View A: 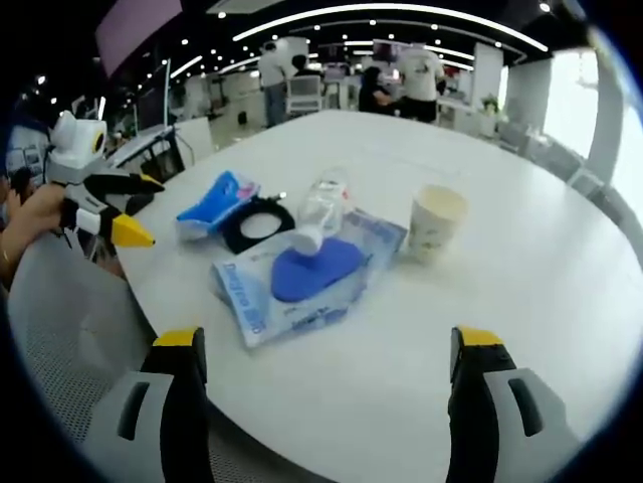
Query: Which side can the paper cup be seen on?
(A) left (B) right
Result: (B)
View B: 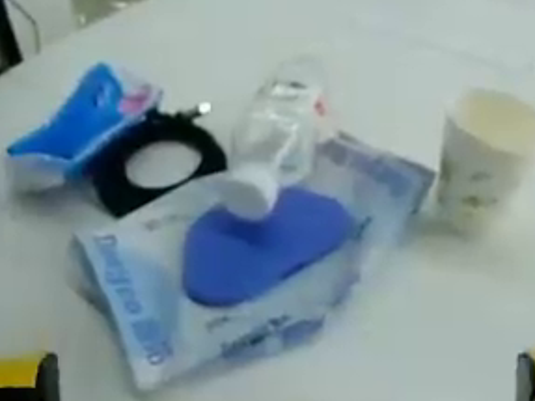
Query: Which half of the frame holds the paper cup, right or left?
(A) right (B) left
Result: (A)
